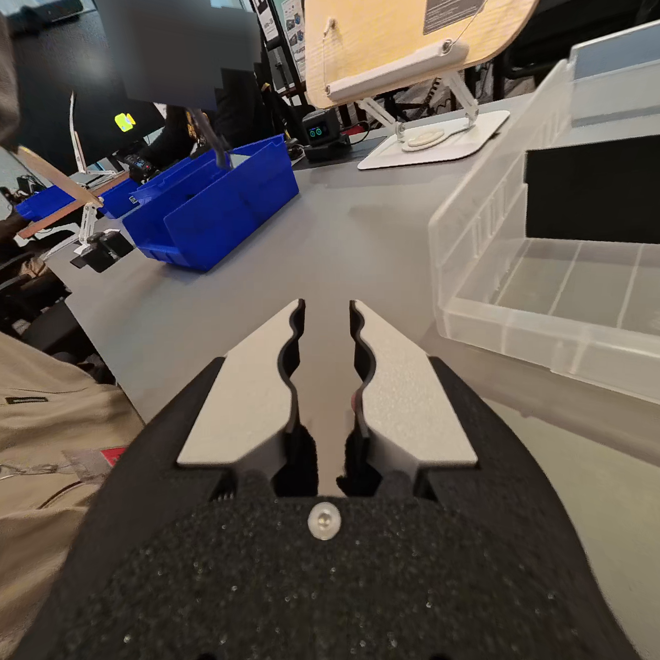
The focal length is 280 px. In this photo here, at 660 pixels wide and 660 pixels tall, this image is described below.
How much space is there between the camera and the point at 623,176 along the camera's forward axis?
18.5 centimetres

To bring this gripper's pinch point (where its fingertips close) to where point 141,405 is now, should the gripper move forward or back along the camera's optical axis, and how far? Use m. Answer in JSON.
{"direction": "forward", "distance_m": 0.144}

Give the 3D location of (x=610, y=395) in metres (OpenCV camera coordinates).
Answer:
(0.155, 0.036, 0.154)

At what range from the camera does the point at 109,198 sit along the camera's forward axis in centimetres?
132.5

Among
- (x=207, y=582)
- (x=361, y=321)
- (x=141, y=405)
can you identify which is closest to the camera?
(x=207, y=582)

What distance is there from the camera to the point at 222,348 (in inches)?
12.36

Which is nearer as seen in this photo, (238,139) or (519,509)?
(519,509)

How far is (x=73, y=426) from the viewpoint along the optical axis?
26.2 centimetres

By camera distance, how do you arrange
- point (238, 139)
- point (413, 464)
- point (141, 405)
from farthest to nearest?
point (238, 139) → point (141, 405) → point (413, 464)

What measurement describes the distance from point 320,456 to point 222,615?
158 mm

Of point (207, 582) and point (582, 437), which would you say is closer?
point (207, 582)

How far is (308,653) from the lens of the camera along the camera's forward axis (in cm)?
3.7

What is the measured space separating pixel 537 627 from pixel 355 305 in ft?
0.338

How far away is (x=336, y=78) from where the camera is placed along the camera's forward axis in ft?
1.437

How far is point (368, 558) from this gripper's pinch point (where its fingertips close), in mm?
120

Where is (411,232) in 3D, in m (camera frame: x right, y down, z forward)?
(0.098, -0.117, 0.331)

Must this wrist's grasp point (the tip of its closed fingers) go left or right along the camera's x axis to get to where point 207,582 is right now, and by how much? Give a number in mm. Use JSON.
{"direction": "left", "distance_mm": 18}

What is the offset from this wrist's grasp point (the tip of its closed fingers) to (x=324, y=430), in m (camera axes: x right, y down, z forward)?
(-0.003, 0.088, 0.049)

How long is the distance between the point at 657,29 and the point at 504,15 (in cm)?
13.8

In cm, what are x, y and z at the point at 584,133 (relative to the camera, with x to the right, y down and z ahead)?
(25.4, -19.6, 27.6)

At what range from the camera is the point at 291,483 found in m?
0.182

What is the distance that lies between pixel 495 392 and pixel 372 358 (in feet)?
0.414

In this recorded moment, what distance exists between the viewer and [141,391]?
313mm

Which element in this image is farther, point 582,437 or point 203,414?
point 582,437

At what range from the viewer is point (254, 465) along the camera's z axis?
0.214ft

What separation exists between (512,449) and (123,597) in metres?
0.079

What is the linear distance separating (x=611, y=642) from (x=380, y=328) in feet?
0.279
